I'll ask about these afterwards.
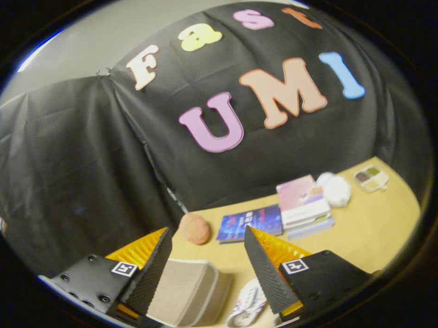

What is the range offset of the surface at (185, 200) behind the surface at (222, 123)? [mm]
~261 mm.
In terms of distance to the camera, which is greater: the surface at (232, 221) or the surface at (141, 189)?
The surface at (141, 189).
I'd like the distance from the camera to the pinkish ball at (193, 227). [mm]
~631 mm.
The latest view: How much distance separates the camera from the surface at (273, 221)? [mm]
~542 mm.
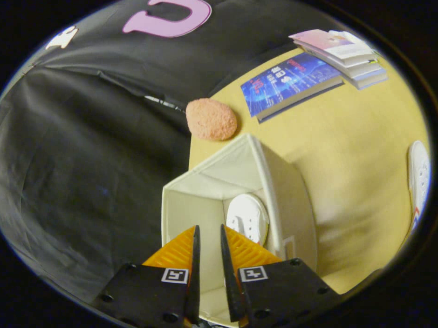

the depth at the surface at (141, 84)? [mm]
~614 mm.
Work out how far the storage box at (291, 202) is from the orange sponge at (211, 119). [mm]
~331 mm.
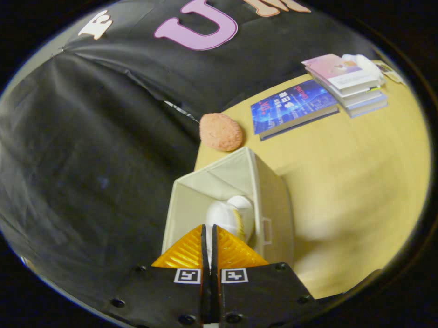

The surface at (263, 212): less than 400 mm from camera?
Yes.
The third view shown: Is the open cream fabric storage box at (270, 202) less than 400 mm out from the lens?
Yes.
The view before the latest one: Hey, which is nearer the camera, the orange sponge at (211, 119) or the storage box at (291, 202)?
The storage box.
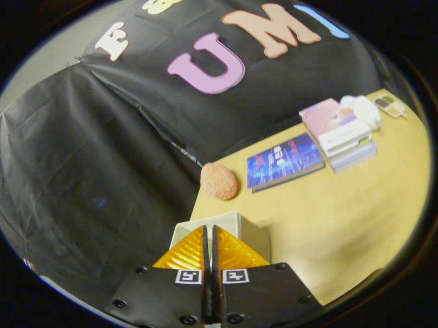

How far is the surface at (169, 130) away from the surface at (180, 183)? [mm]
~377 mm.
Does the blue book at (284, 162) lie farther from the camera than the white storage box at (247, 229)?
Yes.
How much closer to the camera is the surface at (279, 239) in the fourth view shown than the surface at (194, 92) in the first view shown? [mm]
432 mm.
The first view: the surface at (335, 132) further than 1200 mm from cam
No.
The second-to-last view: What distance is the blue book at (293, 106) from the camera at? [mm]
~393 mm.
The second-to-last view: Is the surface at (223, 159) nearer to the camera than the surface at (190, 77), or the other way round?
The surface at (223, 159).
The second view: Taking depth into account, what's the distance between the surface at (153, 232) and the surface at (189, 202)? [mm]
~359 mm.
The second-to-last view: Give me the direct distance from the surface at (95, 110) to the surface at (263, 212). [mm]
~776 mm.
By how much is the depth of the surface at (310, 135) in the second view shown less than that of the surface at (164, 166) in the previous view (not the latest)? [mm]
413 mm.
